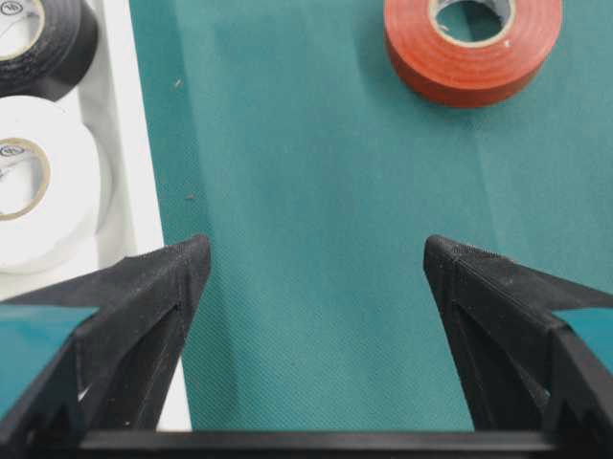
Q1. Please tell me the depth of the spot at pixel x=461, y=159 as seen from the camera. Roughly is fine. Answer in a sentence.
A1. The estimated depth of the spot at pixel x=461, y=159 from the camera is 26 centimeters.

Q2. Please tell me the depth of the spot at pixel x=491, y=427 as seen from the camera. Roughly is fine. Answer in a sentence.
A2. The estimated depth of the spot at pixel x=491, y=427 from the camera is 12 centimeters.

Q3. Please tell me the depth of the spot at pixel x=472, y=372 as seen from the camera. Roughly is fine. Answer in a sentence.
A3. The estimated depth of the spot at pixel x=472, y=372 from the camera is 13 centimeters.

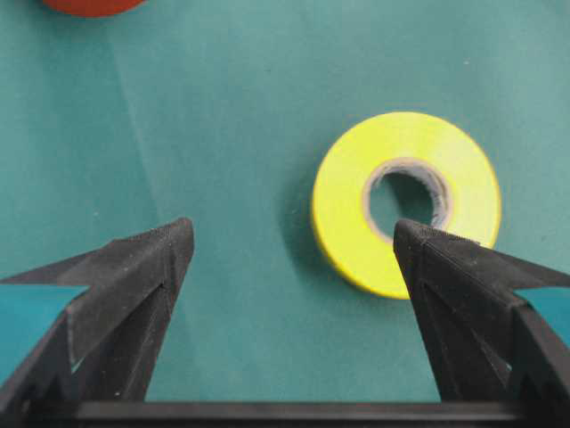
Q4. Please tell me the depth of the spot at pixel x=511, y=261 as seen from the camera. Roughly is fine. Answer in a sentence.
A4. The estimated depth of the spot at pixel x=511, y=261 from the camera is 12 centimeters.

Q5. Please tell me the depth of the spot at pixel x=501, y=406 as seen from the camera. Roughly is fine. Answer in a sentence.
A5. The estimated depth of the spot at pixel x=501, y=406 from the camera is 9 centimeters.

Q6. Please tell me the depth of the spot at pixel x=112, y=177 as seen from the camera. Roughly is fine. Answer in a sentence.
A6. The estimated depth of the spot at pixel x=112, y=177 from the camera is 24 centimeters.

